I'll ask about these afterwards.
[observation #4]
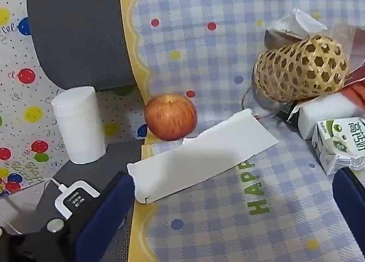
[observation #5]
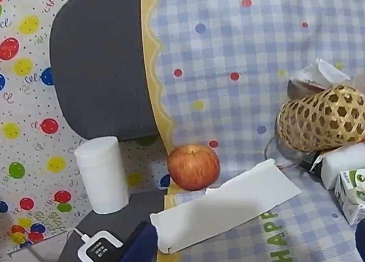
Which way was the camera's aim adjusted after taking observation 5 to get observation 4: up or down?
Down.
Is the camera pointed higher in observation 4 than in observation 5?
No.
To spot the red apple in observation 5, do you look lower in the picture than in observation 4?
Yes.
